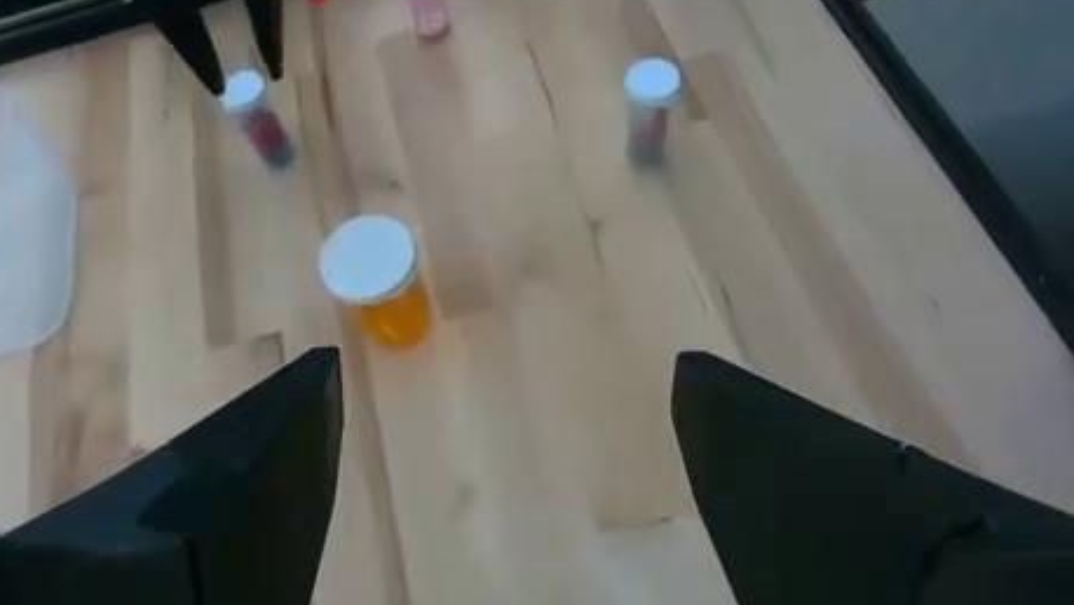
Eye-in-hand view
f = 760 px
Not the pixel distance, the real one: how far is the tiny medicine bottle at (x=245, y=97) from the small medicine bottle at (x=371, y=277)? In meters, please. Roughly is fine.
about 0.15 meters

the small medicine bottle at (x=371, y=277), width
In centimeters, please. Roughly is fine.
about 4 centimeters

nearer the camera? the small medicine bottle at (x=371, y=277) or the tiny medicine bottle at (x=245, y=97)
the small medicine bottle

